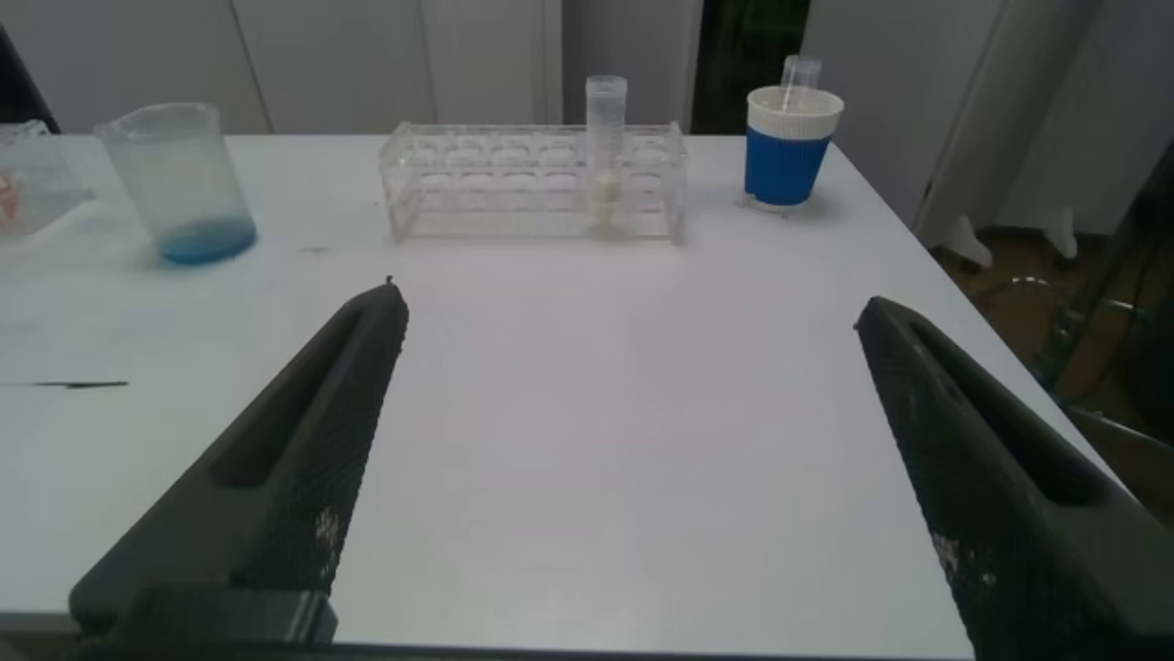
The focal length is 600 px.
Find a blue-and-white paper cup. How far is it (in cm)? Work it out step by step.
Pixel: (789, 136)
Edge pixels: (747, 147), (826, 149)
Size in pixels = √((826 - 747)² + (149 - 147)²) = 79 px
Real size ≈ 6.4 cm
Distance from the camera = focal length · real size / size in pixels = 600 · 6.4 / 79 = 48.6 cm
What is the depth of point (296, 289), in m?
0.437
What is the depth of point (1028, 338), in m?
1.447
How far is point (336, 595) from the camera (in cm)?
25.7
